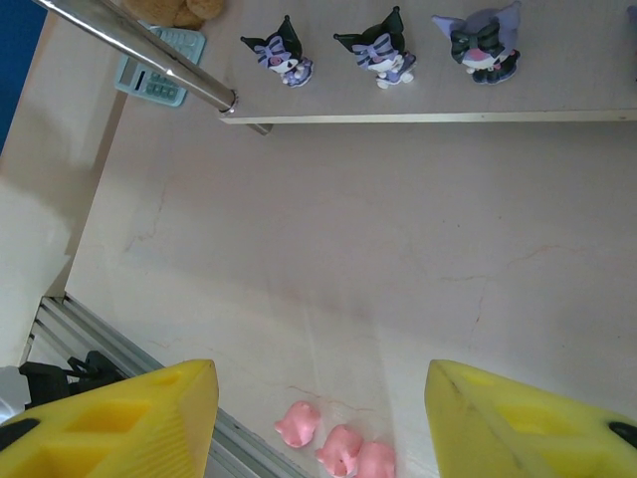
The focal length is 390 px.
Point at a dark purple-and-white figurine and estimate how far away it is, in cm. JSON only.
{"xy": [280, 52], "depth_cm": 33.2}
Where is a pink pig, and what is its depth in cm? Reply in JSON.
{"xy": [297, 427], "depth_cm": 35.9}
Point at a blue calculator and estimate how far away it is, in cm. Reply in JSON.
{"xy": [135, 79], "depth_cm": 62.8}
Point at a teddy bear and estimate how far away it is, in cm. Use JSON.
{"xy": [182, 14], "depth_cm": 58.9}
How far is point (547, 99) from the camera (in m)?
0.258
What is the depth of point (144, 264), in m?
0.573
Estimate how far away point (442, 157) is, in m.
0.358
